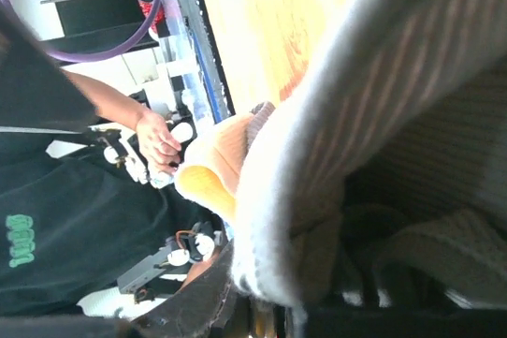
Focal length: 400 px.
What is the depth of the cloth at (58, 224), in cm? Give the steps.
Physical size ~ 33.3 cm
Edge pixels: (58, 159), (58, 309)
Apparent size = 309 - 159 = 150 px
Depth = focal length * physical size / apparent size = 400 * 33.3 / 150 = 88.8 cm
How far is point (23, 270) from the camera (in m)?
0.825
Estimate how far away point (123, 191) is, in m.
0.936
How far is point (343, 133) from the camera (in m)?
0.068
